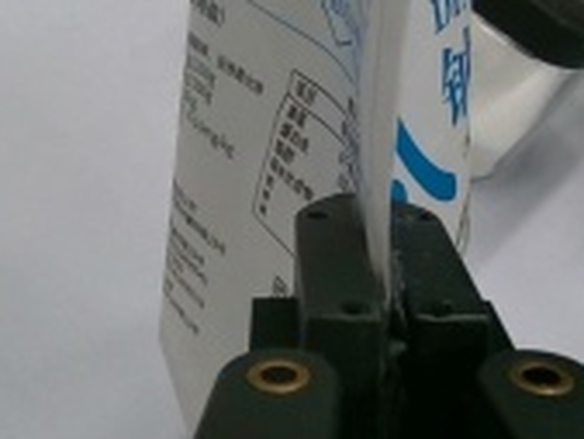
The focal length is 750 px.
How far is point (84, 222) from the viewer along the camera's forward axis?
0.238m

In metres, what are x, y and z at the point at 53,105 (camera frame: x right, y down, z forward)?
(-0.082, -0.039, 0.260)

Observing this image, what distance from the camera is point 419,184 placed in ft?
0.407

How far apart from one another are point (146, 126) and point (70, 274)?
66mm

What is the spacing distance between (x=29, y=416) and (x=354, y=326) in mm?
147

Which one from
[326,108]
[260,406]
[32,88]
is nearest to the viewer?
[260,406]

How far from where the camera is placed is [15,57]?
26.8 cm

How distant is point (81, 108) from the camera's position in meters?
0.263

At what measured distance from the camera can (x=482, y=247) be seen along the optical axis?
27.8 cm

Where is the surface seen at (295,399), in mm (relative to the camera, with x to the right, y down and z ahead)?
(0, 17, 71)

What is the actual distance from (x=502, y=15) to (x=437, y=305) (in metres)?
0.175

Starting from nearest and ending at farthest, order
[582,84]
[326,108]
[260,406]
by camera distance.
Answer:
1. [260,406]
2. [326,108]
3. [582,84]

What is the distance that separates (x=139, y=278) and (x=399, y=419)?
0.159m

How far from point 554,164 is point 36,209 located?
8.15 inches

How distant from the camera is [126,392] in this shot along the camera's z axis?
21.0 cm

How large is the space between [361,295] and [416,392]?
0.012 m

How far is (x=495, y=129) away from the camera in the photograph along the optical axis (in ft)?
0.893

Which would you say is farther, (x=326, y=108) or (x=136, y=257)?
(x=136, y=257)

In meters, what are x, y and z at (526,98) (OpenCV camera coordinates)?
(0.081, -0.042, 0.261)

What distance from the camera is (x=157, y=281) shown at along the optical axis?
0.763 feet

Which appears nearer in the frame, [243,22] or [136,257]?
[243,22]

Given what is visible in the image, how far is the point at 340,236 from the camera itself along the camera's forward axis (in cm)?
10.0

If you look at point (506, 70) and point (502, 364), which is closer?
point (502, 364)
